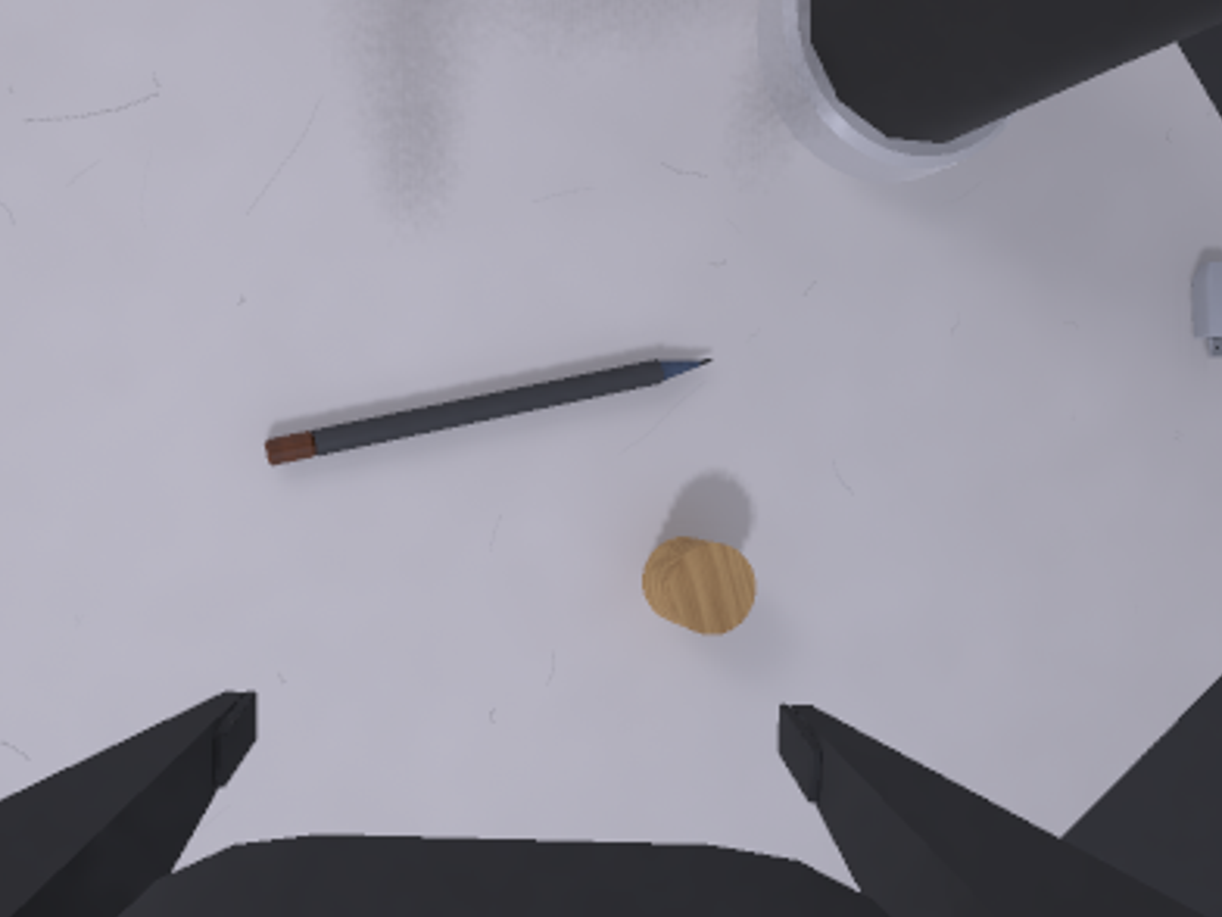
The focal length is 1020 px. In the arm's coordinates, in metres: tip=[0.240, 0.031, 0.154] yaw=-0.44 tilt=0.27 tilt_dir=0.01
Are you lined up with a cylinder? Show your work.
Cylinder: at (699, 584)
Where the gripper would land: (405, 603)
Gap right in the picture: about 0.083 m
Gap up in the picture: about 0.007 m
Picture right, in the arm's axes = (cos(yaw), sin(yaw)) = (cos(-0.44), sin(-0.44)) = (0.905, -0.426)
Picture up, in the arm's axes = (-sin(yaw), cos(yaw)) = (0.426, 0.905)
Move = gap right * picture right + gap up * picture up = 0.083 * (0.905, -0.426) + 0.007 * (0.426, 0.905) = (0.078, -0.029) m
New position = tip + move = (0.240, 0.031) + (0.078, -0.029) = (0.318, 0.002) m
Length of the move = sqrt(0.078^2 + (-0.029)^2) = 0.083 m
Lined up (within 0.02 m)? 0.083 >= 0.02, so no
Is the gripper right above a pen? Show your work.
Pen: at (472, 410)
Where the gripper would land: (405, 603)
Gap right in the picture: about 0.017 m
Gap up in the picture: about 0.057 m
Picture right, in the arm's axes = (cos(yaw), sin(yaw)) = (cos(-0.44), sin(-0.44)) = (0.905, -0.426)
Picture up, in the arm's axes = (-sin(yaw), cos(yaw)) = (0.426, 0.905)
Move = gap right * picture right + gap up * picture up = 0.017 * (0.905, -0.426) + 0.057 * (0.426, 0.905) = (0.040, 0.044) m
New position = tip + move = (0.240, 0.031) + (0.040, 0.044) = (0.280, 0.075) m
Length of the move = sqrt(0.040^2 + 0.044^2) = 0.059 m
Lined up (within 0.02 m)? 0.059 >= 0.02, so no
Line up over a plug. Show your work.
Plug: at (1217, 307)
Where the gripper would land: (405, 603)
Gap right in the picture: about 0.282 m
Gap up in the picture: about 0.101 m
Picture right, in the arm's axes = (cos(yaw), sin(yaw)) = (cos(-0.44), sin(-0.44)) = (0.905, -0.426)
Picture up, in the arm's axes = (-sin(yaw), cos(yaw)) = (0.426, 0.905)
Move = gap right * picture right + gap up * picture up = 0.282 * (0.905, -0.426) + 0.101 * (0.426, 0.905) = (0.298, -0.029) m
New position = tip + move = (0.240, 0.031) + (0.298, -0.029) = (0.538, 0.002) m
Length of the move = sqrt(0.298^2 + (-0.029)^2) = 0.299 m
Lined up before moving (within 0.02 m)? 0.299 >= 0.02, so no
